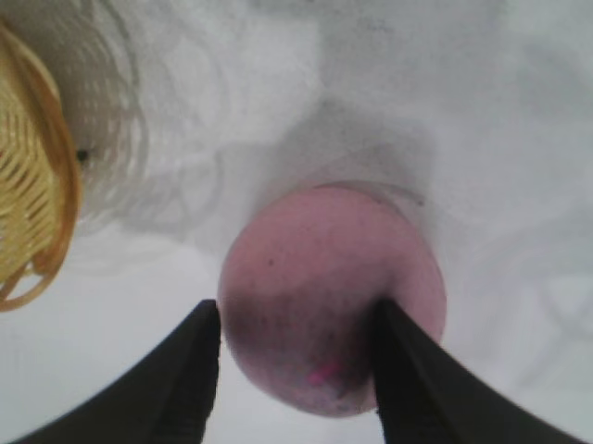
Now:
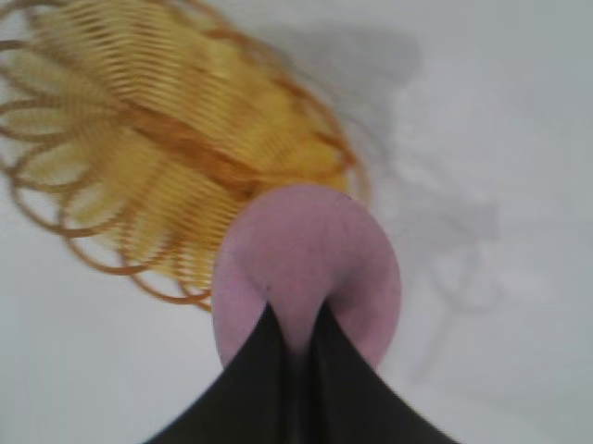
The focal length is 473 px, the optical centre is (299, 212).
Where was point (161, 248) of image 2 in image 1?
out of view
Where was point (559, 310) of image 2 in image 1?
[535, 204]
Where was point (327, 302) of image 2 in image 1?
moved
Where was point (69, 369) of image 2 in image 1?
out of view
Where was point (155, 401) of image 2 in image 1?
out of view
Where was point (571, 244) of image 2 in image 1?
[536, 85]
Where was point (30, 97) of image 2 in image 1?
out of view
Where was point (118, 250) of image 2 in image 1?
out of view
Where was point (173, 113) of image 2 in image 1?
out of view
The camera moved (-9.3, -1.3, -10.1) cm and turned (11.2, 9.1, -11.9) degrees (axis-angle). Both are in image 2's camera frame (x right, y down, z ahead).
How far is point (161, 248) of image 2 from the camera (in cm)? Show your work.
In image 1: out of view, so can't triangulate
Estimated depth: about 23.4 cm
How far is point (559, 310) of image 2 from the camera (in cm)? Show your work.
In image 1: (535, 204)
Lens distortion: small
Without the rotation = (535, 204) rotated by (-11.2, -9.1, 11.9) degrees = (440, 334)
Shift in x = 440 - 559 = -119 px
Pixels from centre = 440 - 299 = 141 px
Depth = (focal length * move right - pixels from centre * move ahead) / shift = (473 * (-9.3) - 141 * (-10.1)) / (-119) = (-4398.9 - (-1424.1)) / (-119) = -2974.8 / (-119) = 25.0 cm
